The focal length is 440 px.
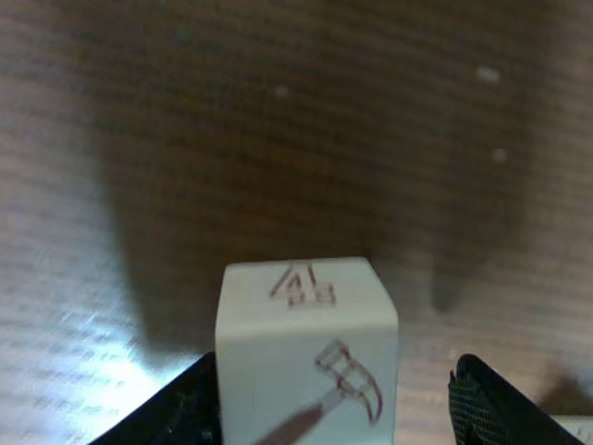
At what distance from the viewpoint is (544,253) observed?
105 mm

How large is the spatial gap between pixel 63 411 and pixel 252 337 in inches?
2.42

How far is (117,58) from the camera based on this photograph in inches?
3.35

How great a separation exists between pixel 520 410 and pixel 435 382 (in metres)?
0.05

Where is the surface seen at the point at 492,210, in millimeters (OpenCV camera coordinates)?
(47, -3, 101)

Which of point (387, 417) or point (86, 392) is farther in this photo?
point (86, 392)

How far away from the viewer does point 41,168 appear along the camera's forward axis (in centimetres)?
9.0

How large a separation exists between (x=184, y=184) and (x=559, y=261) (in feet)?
0.30

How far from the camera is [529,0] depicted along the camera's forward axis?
0.09 meters

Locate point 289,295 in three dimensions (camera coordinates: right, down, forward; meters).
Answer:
(-0.001, 0.013, 0.082)

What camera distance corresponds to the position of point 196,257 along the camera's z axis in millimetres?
97

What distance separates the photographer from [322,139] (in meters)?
0.09

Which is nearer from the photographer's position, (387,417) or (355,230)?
(387,417)

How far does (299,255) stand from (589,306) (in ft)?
0.27

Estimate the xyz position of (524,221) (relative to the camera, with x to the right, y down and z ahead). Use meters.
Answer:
(0.055, 0.000, 0.102)

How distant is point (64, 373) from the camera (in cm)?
10.3

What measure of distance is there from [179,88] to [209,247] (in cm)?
3.3

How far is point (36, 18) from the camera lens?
82mm

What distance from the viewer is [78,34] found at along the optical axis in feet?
0.27

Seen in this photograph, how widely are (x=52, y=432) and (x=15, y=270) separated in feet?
0.13
